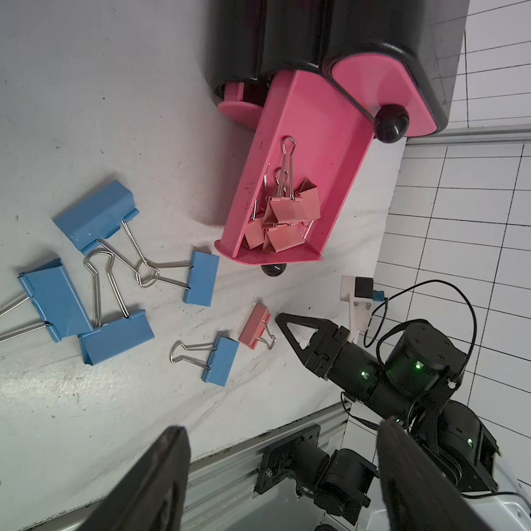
> Does the end effector need a leftward or rightward shift to align with the blue clips at <55, 299>?
left
> For this image, determine the depth of the blue clips at <55, 299>. [cm] Just the number.
20.4
